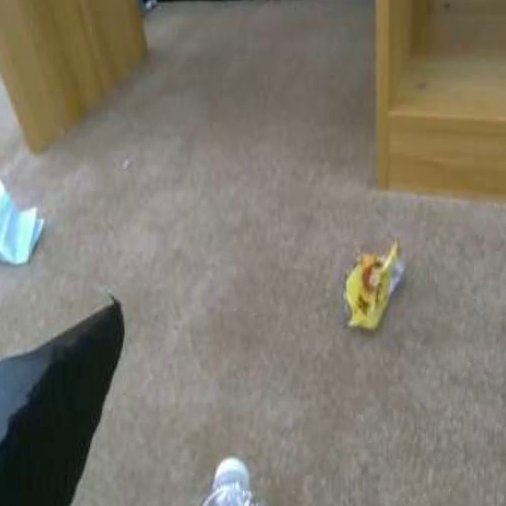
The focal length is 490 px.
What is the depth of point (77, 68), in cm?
99.5
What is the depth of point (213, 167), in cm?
80.4
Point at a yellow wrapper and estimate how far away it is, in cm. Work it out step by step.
Position in the image: (371, 288)
Endpoints: (351, 326), (385, 253)
Size in the image = √((385 − 351)² + (326 − 253)²) = 81 px
Physical size ≈ 8.9 cm
Distance = focal length × physical size / size in the image = 490 × 8.9 / 81 = 53.8 cm
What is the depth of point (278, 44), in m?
1.080
